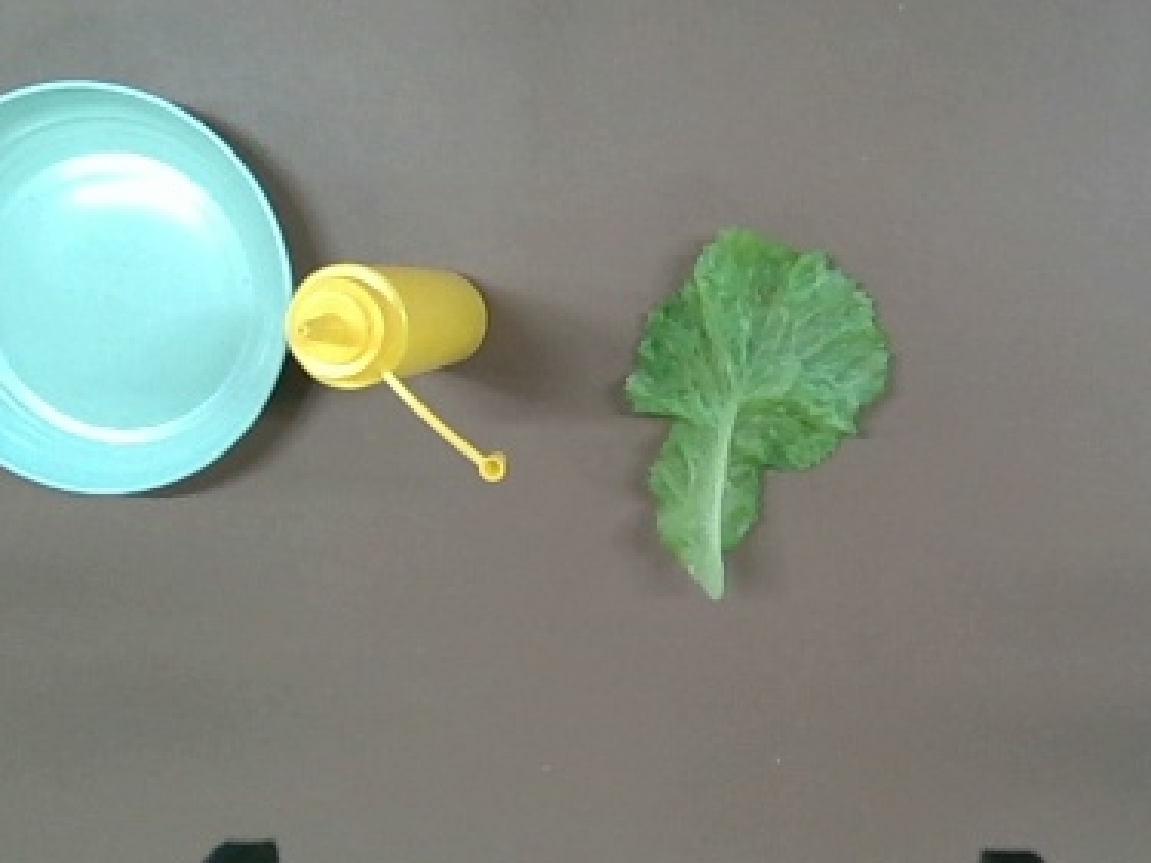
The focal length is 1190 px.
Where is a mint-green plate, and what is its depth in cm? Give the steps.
Pixel: (87, 268)
Edges: (90, 84), (90, 492)
Size in pixels = 492 - 84 = 408 px
True size ≈ 19.9 cm
Distance = focal length × true size / size in pixels = 1190 × 19.9 / 408 = 58.0 cm
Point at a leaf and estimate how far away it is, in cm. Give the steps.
Pixel: (762, 363)
Edges: (654, 493), (836, 269)
Size in pixels = √((836 - 654)² + (493 - 269)²) = 289 px
True size ≈ 14.0 cm
Distance = focal length × true size / size in pixels = 1190 × 14.0 / 289 = 57.6 cm
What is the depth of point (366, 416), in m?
0.60
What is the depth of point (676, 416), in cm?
58.7
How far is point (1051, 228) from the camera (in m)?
0.58
